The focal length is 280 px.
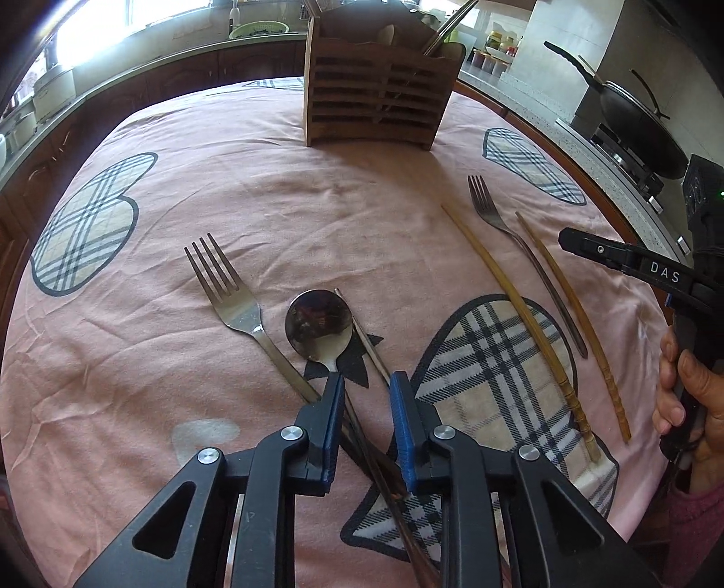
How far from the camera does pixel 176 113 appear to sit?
310 mm

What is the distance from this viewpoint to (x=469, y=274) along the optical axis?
18.9 centimetres

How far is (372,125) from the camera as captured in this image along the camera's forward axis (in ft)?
0.87

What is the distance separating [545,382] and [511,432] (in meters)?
0.04

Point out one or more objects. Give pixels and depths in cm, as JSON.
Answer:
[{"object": "large fork", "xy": [231, 294], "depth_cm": 15.8}, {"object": "metal chopstick", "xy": [369, 348], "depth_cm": 15.1}, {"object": "tabletop", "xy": [136, 406], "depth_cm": 11.2}, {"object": "spoon", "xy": [319, 325], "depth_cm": 15.4}, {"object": "slatted wooden holder", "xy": [379, 86], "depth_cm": 22.6}]

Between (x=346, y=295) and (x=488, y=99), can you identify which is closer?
(x=346, y=295)

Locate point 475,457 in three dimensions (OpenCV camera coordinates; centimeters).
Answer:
(3.3, 4.4, 6.7)

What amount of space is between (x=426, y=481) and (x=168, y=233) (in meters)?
0.22

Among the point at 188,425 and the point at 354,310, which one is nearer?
the point at 188,425

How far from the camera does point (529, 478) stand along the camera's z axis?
0.179 ft

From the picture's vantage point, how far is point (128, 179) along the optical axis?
0.711 feet

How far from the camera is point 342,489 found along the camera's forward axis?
0.11 m

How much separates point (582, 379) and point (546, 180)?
0.27 meters

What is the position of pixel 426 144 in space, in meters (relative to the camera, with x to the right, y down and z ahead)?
(0.076, -0.171, 0.287)

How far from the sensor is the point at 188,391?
0.12 m

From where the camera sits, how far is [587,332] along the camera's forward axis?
0.567 ft

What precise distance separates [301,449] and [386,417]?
68 millimetres

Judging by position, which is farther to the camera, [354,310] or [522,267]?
[522,267]
